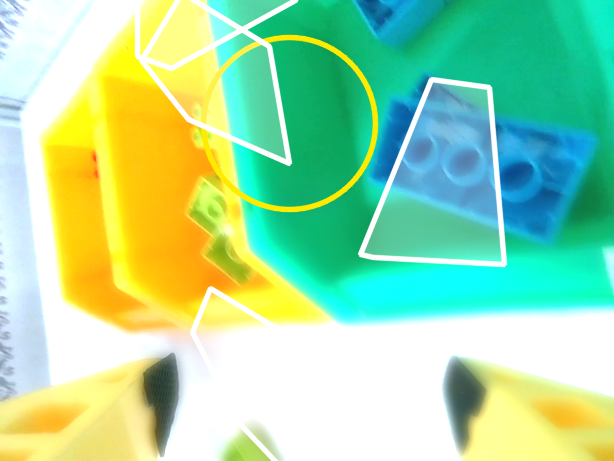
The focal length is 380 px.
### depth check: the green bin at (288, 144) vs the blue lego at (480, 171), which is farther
I'd go with the green bin.

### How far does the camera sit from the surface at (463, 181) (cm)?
It's 12.2 centimeters away.

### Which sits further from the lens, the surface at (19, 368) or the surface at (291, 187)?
The surface at (19, 368) is further.

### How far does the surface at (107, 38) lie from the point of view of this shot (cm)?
39.5 centimeters or so.

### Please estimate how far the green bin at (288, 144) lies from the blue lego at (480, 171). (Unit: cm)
Best guess: 7.7 centimeters.

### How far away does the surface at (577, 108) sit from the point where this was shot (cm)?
That's 13.9 centimeters.

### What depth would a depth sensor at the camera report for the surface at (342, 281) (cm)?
It's 16.0 centimeters away.

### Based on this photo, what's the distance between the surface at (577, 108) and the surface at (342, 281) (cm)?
About 11.1 centimeters apart.

